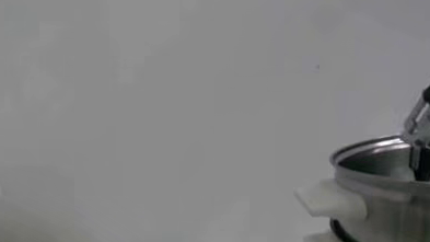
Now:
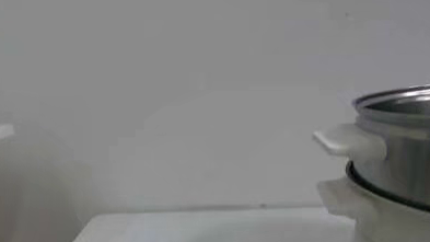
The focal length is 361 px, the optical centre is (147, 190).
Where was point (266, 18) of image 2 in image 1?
[241, 71]
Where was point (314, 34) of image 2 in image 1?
[289, 84]
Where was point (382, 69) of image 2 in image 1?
[357, 114]
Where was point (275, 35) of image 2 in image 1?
[251, 87]
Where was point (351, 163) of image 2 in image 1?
[335, 219]
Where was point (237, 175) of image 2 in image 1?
[226, 223]
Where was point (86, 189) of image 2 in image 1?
out of view
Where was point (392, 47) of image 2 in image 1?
[364, 93]
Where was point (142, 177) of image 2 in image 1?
[131, 229]
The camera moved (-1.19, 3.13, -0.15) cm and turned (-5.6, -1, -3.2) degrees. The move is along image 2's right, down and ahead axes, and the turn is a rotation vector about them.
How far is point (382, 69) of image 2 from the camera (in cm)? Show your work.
Match in image 1: (357, 114)
Lens distortion: small
With the camera's turn undone = (357, 114) rotated by (5.6, 1, 3.2) degrees = (376, 88)
Parallax in y = 88 - 69 = 19 px
Pixels from centre = 88 - 190 = -102 px
Depth = (focal length * move down - pixels from centre * move ahead) / parallax = (361 * 3.13 - (-102) * (-0.15)) / 19 = (1129.93 - 15.3) / 19 = 1114.63 / 19 = 58.7 cm
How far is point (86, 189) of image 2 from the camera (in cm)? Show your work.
Match in image 1: out of view, so can't triangulate
Depth: about 76.6 cm
